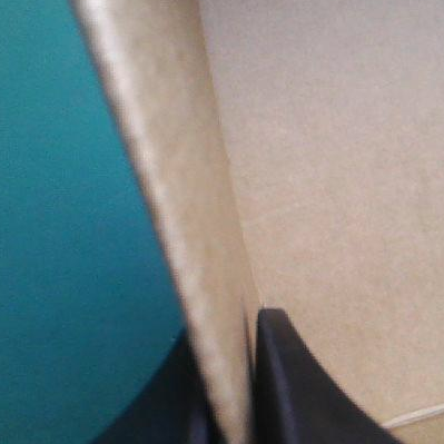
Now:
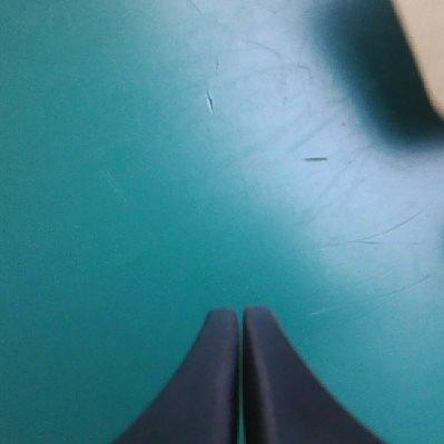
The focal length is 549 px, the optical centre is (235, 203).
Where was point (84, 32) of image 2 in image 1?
out of view
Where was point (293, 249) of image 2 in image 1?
out of view
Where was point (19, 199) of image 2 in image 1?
out of view
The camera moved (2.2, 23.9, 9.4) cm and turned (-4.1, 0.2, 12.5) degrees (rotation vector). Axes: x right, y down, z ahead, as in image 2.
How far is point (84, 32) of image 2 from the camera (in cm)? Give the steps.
Same point in image 1: out of view, so can't triangulate
Depth ~ 23.4 cm
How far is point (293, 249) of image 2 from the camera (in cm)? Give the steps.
Same point in image 1: out of view, so can't triangulate
Depth ~ 23.1 cm
